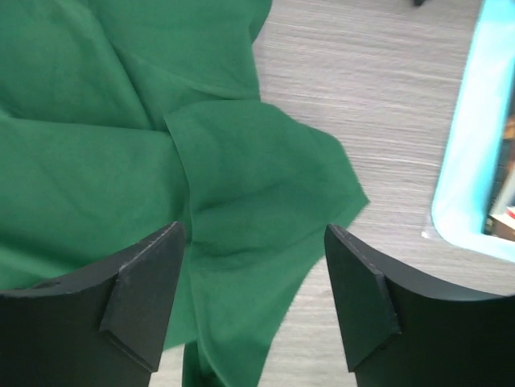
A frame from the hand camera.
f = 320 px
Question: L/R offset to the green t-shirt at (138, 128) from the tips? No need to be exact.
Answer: 10 cm to the left to line up with the green t-shirt.

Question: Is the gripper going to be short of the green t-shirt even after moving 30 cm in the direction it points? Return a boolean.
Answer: false

